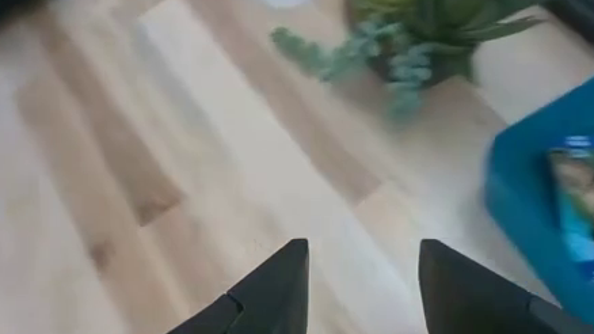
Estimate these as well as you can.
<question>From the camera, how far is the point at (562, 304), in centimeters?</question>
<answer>Approx. 25.7cm.</answer>
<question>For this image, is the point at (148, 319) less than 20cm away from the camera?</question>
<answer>No.</answer>
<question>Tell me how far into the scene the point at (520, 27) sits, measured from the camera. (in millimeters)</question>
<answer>Approx. 261mm.</answer>
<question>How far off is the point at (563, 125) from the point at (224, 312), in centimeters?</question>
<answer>Approx. 28.4cm.</answer>
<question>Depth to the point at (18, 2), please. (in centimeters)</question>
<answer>Approx. 44.0cm.</answer>
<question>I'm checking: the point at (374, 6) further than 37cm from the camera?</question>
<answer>No.</answer>
